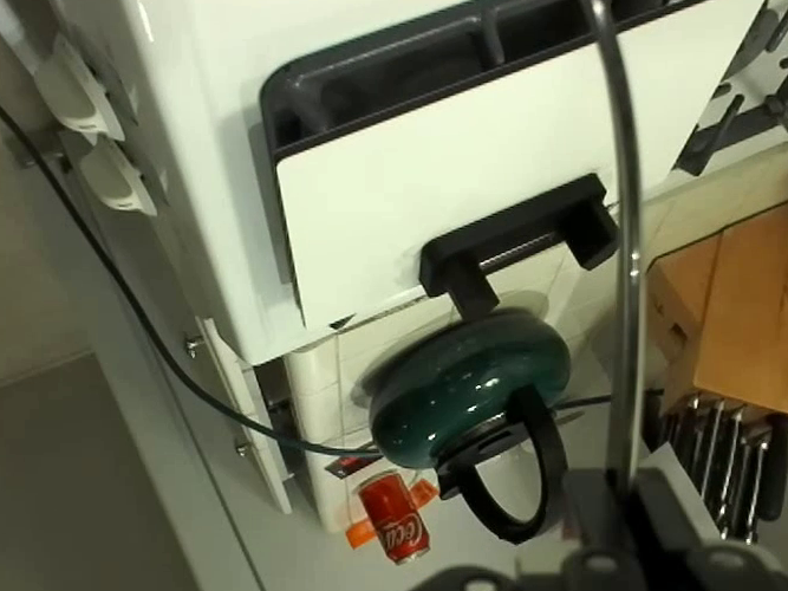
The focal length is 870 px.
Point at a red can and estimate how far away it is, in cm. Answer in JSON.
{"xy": [383, 491], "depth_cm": 123.3}
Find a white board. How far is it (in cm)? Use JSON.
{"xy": [462, 157], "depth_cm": 50.9}
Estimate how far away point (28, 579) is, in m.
2.381
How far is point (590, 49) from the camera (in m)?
0.472
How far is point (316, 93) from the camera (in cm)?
43.1
